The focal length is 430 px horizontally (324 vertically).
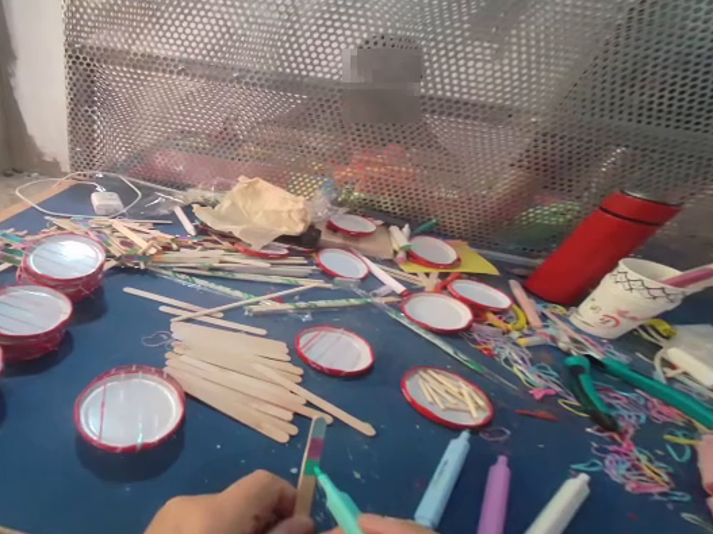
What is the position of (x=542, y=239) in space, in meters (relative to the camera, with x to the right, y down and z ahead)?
(0.283, -0.064, 0.841)

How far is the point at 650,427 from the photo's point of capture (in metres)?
0.492

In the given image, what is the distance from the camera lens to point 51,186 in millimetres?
584

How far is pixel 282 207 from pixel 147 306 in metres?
0.265

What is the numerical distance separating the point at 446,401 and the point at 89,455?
0.960 ft

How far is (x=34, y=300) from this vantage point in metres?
0.300

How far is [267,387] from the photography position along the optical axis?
355 mm

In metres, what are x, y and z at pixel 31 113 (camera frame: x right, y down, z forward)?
(-1.699, -1.104, 1.840)

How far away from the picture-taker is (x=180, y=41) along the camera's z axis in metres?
5.020

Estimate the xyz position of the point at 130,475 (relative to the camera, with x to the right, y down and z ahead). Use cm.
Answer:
(-14.0, 17.7, 25.1)

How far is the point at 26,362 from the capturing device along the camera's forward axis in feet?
0.942

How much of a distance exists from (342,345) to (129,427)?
22.7cm

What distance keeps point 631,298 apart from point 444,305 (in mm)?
192

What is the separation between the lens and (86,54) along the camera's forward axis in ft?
1.622

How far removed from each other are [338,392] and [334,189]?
43.1 centimetres

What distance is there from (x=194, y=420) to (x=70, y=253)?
0.731 ft

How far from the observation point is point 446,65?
358.8 centimetres

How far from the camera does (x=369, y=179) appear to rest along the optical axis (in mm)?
733
